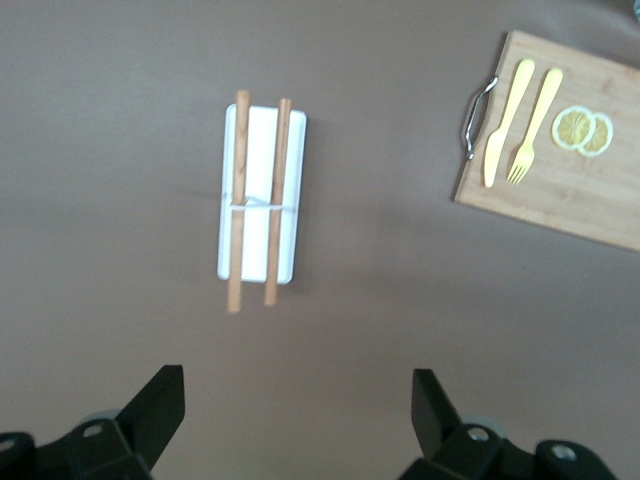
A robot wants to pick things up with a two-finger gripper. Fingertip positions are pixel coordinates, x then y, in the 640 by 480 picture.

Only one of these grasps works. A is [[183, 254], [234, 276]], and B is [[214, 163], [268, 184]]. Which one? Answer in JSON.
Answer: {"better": "B", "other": "finger_hits_object"}

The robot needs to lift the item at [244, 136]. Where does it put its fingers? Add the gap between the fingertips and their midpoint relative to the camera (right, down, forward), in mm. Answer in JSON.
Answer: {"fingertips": [[223, 204], [259, 206]], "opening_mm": 40, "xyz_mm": [-93, -45, 444]}

